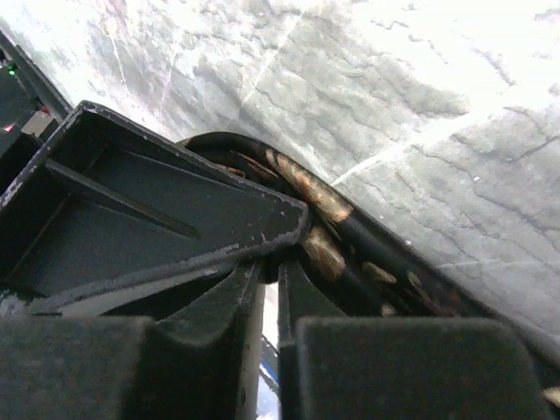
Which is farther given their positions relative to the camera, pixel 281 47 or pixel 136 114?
pixel 136 114

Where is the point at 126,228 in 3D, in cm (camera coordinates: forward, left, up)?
(11.9, 4.8, -0.6)

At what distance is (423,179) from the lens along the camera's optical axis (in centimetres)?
8.9

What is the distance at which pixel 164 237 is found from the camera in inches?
4.65

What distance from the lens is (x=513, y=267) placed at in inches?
3.29

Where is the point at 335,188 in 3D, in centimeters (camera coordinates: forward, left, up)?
(11.9, -1.7, 0.7)

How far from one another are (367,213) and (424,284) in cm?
2.6

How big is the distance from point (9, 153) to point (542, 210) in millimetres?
144

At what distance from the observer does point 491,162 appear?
7.4 cm

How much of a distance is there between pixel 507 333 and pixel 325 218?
0.295 feet

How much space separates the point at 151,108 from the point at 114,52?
0.04 metres

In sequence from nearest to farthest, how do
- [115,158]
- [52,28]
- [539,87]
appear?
[539,87] < [115,158] < [52,28]

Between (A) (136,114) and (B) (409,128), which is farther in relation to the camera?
(A) (136,114)

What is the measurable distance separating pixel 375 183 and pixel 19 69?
0.49m

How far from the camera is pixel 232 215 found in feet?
0.40

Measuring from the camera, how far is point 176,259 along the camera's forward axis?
0.376ft

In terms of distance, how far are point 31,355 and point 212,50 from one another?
116 mm

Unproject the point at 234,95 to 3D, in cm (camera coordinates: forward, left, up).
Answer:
(13.4, 1.6, 4.0)

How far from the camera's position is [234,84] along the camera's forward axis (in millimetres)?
130

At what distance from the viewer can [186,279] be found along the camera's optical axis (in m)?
0.11

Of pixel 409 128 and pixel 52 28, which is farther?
pixel 52 28

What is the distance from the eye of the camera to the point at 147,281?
4.26 inches

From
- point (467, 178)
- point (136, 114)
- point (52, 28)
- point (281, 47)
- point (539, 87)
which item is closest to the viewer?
point (539, 87)
